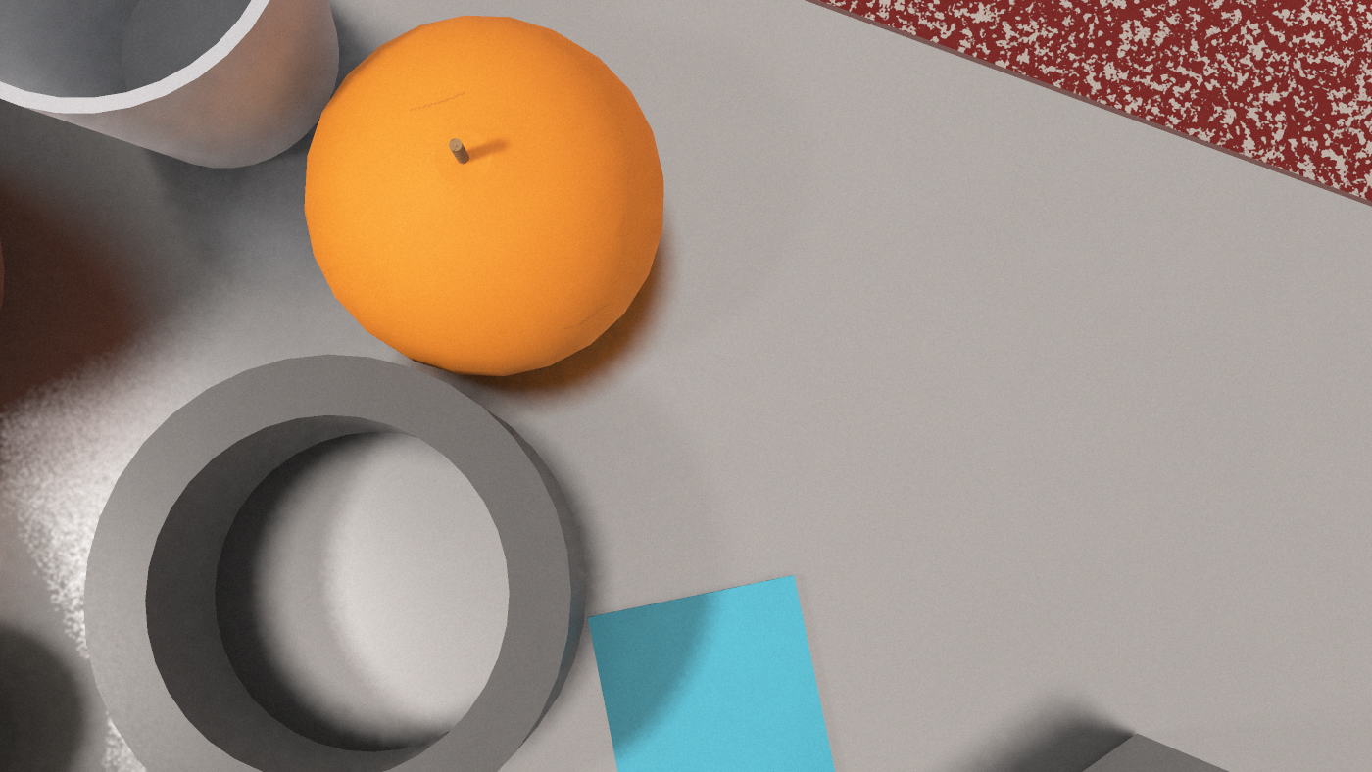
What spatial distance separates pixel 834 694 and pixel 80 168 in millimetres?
224

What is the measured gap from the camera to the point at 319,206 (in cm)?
32.5

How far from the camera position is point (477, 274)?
315 mm

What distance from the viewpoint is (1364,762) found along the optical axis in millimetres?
370

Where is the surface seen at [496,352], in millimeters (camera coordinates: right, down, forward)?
(-40, -7, 329)

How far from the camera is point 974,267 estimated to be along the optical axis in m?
0.38

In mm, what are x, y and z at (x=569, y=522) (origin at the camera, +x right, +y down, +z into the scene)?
(-26, 31, 358)

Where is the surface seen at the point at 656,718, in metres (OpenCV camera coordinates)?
(-0.007, 0.078, 0.368)

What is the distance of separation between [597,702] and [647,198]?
12.2cm

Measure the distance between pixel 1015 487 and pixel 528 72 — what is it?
0.15m

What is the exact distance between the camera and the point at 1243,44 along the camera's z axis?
1186 millimetres

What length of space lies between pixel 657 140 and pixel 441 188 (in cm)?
8.8

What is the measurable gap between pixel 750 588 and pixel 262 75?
0.522 ft

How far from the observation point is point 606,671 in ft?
1.21

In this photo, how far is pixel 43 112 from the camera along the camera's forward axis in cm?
29.9

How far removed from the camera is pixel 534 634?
32.6 cm

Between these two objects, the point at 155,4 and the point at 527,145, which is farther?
the point at 155,4

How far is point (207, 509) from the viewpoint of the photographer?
1.160 feet

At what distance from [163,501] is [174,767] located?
55 mm

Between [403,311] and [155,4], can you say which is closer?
[403,311]
